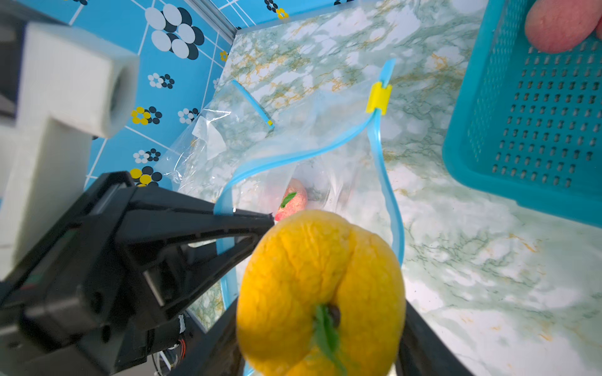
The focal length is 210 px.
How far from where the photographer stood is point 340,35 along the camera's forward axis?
44.7 cm

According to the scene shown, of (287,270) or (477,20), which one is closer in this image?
(287,270)

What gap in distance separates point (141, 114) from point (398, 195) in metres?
0.68

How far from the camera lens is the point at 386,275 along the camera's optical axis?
0.221ft

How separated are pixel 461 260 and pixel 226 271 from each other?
266 mm

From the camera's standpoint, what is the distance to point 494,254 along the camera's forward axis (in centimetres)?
24.3

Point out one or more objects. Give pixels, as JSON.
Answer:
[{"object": "yellow slider", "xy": [377, 98]}]

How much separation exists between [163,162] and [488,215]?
30.51 inches

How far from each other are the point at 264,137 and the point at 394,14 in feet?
1.11

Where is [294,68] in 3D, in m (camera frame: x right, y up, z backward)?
(-0.042, 0.253, -0.492)

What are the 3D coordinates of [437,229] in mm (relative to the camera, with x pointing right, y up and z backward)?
(162, -55, -276)

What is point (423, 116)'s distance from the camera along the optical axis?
1.050 feet

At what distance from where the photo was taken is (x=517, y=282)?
22.8cm

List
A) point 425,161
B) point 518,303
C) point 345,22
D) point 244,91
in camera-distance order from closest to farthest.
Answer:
point 518,303
point 425,161
point 345,22
point 244,91

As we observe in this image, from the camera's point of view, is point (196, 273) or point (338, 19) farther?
point (338, 19)

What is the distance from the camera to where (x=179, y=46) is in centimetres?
60.4

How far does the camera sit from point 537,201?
0.16m

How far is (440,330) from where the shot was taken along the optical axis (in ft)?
0.82
